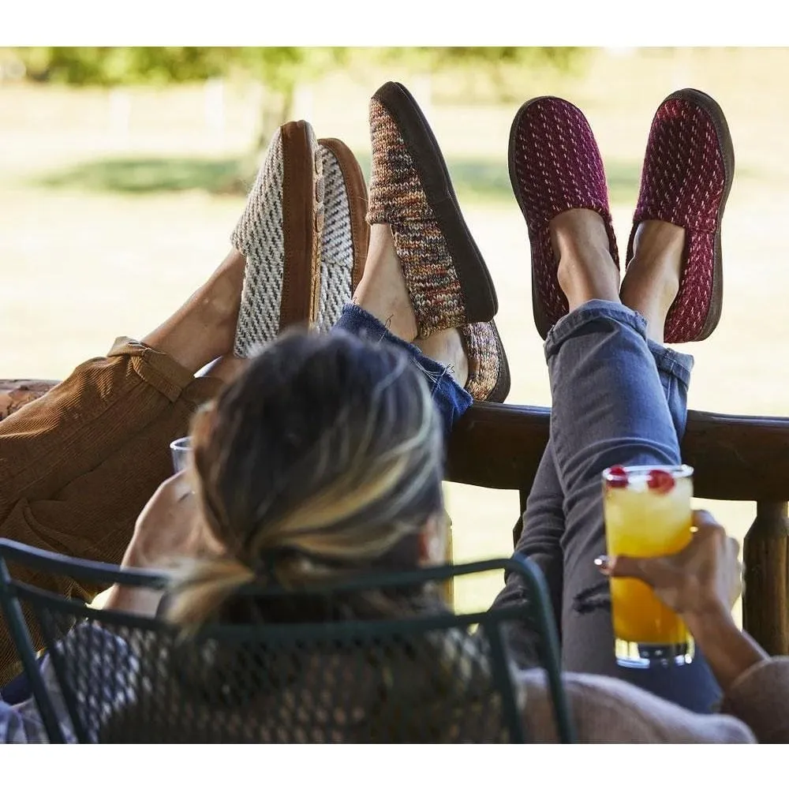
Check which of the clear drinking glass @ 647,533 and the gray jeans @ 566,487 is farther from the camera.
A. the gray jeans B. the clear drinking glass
A.
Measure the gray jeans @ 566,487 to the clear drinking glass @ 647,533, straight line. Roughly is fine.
0.2 m
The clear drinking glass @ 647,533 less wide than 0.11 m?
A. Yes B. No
A.
